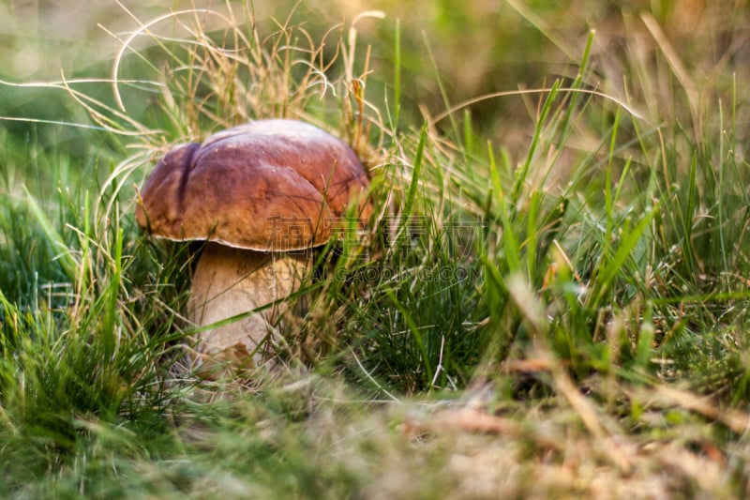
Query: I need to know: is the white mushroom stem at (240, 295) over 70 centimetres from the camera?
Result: nope
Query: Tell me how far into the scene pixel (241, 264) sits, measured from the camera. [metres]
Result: about 0.361 metres
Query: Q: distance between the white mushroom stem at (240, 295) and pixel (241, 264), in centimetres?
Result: about 1.4 centimetres
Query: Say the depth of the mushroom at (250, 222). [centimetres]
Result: about 32.8 centimetres
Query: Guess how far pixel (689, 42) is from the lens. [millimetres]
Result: about 518 millimetres
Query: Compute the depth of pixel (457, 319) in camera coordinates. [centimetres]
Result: about 31.6 centimetres
